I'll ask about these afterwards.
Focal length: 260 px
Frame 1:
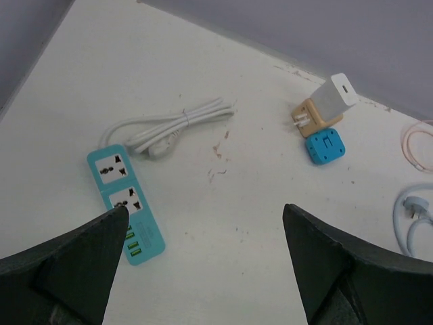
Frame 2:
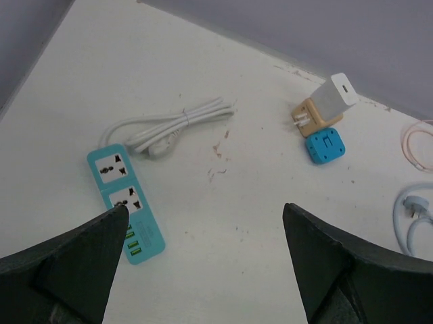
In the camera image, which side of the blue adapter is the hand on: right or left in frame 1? Left
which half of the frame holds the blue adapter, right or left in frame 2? Right
